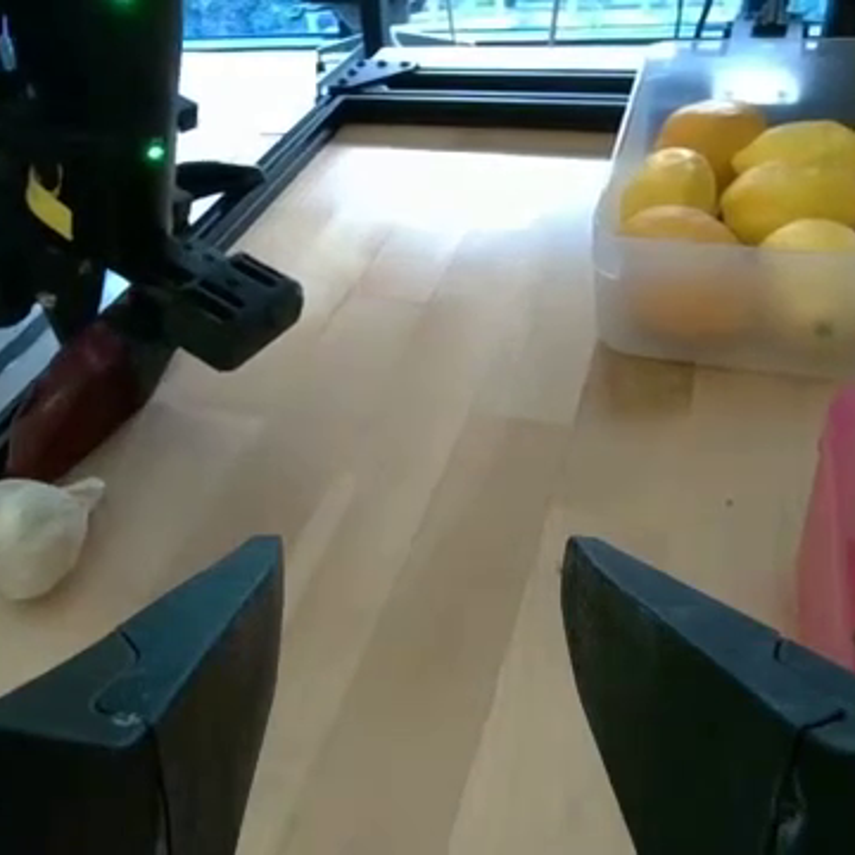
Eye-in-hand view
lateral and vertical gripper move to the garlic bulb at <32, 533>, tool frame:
14 centimetres to the left, 8 centimetres down
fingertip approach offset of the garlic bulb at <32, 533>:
17 centimetres
